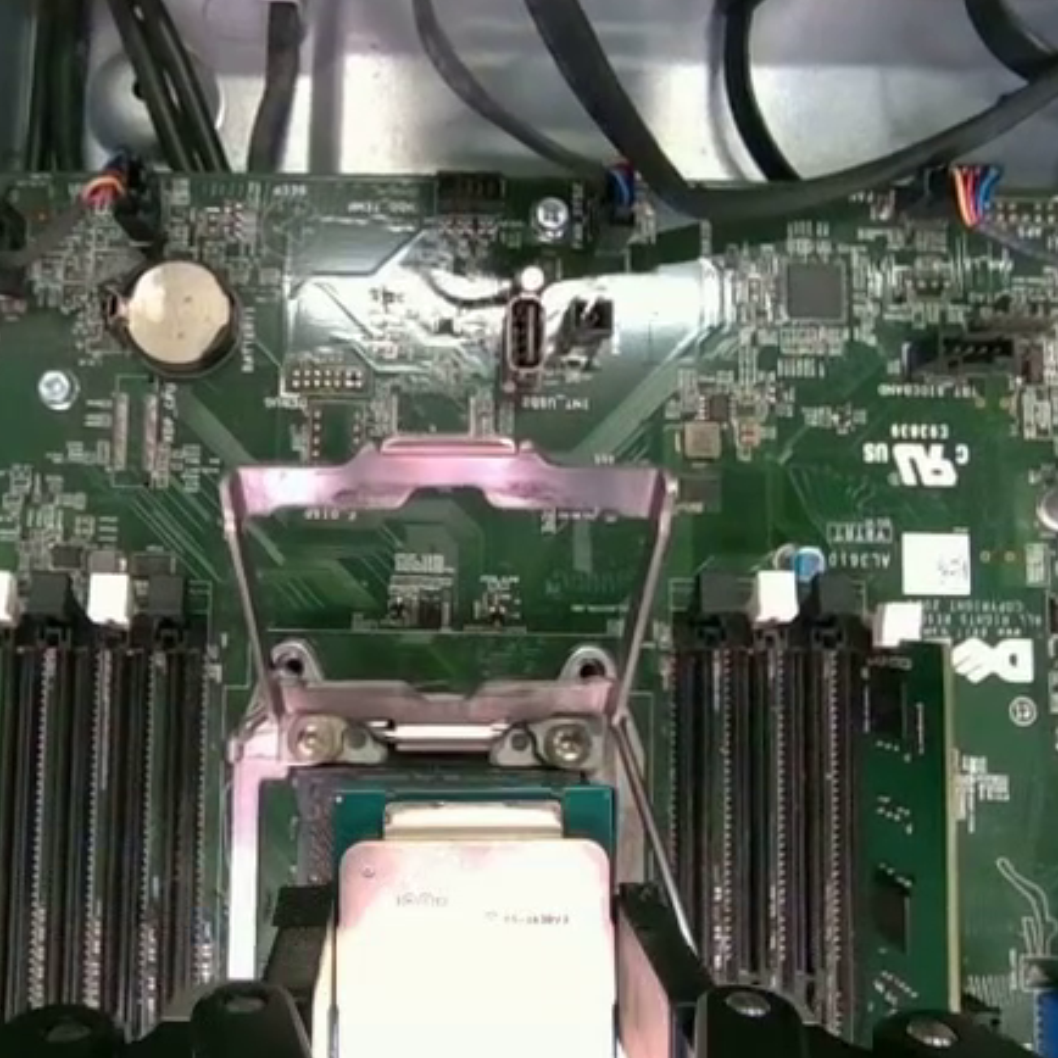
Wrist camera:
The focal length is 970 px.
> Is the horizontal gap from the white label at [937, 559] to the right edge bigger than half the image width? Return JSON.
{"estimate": "no"}
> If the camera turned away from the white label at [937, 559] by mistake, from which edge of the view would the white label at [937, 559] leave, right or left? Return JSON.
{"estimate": "right"}
